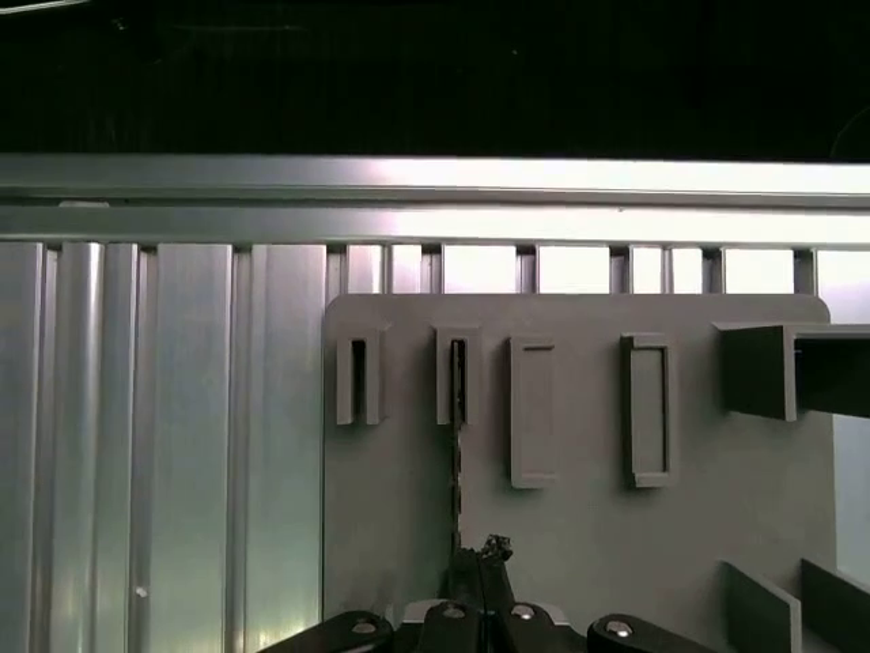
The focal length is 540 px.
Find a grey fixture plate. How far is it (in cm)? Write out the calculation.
Position in the image: (605, 544)
Edge pixels: (325, 472), (832, 472)
Apparent size = 832 - 325 = 507 px
Physical size ≈ 20.7 cm
Depth = focal length * physical size / apparent size = 540 * 20.7 / 507 = 22.0 cm
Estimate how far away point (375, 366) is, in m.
0.194
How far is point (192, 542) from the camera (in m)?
0.220
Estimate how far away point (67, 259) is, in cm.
22.1
